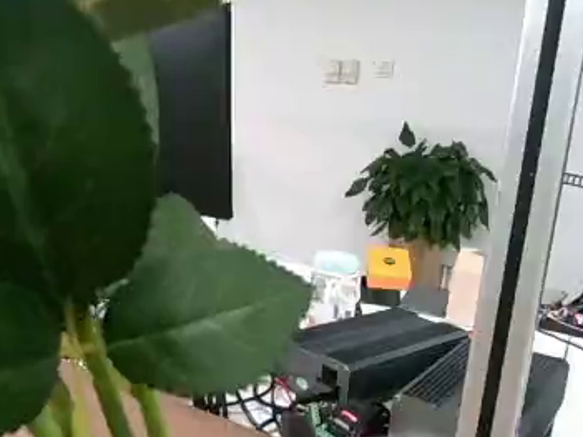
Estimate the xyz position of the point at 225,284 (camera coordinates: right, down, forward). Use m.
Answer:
(-0.011, 0.011, 0.106)

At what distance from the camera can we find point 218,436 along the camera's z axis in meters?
0.61

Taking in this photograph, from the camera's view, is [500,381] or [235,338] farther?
[500,381]

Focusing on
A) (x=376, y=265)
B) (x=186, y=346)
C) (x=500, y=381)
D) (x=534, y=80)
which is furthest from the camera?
(x=376, y=265)

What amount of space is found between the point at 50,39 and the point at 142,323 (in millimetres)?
46

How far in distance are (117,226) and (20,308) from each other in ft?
0.06

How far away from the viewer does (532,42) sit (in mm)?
445

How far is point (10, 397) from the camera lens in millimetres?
87

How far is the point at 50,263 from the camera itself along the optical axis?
91 millimetres

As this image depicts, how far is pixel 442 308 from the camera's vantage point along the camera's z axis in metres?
1.14

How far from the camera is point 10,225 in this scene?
8.7cm

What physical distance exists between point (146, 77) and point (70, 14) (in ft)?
0.14

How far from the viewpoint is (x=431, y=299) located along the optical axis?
1174 mm

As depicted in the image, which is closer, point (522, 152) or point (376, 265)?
point (522, 152)

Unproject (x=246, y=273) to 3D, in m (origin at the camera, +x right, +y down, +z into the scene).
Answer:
(-0.008, 0.009, 0.107)

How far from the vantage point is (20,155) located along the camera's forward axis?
84mm

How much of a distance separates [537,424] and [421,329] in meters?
0.21

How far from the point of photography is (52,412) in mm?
115

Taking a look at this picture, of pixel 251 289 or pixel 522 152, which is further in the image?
pixel 522 152

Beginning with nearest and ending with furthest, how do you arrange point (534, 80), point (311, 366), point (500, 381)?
point (534, 80) < point (500, 381) < point (311, 366)

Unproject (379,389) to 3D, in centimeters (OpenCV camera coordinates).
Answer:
(9.5, 18.8, 71.7)

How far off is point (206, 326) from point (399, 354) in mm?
669
